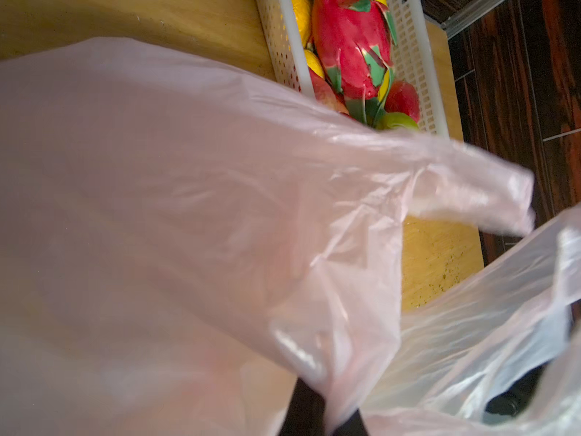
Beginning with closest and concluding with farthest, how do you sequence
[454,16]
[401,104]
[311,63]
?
[311,63] → [401,104] → [454,16]

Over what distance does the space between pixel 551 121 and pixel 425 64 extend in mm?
396

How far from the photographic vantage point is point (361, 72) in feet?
0.93

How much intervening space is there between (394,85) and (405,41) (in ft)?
0.27

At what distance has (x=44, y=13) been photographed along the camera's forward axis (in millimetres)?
243

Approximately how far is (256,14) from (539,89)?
634 mm

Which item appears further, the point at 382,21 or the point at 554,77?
the point at 554,77

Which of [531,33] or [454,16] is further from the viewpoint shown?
[454,16]

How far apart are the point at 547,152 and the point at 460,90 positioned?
0.881ft

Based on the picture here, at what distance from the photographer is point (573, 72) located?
45.0 cm

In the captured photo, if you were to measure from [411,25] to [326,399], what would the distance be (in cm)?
48.4

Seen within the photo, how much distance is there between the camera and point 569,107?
45.9 cm

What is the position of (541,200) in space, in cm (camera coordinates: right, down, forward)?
(59.8, -4.0, 51.2)

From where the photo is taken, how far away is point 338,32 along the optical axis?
26.8 cm

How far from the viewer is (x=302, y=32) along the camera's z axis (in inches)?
11.79

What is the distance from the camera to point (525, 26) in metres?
0.51

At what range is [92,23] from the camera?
0.846 ft

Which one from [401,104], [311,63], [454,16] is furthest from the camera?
[454,16]

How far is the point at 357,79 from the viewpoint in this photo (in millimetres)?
292

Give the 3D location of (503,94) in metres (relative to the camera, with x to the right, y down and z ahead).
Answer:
(0.538, -0.291, 0.558)

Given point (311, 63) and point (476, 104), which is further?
point (476, 104)

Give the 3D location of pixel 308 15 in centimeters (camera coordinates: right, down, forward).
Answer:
(2.4, -22.4, 29.3)

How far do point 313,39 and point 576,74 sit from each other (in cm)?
59.3
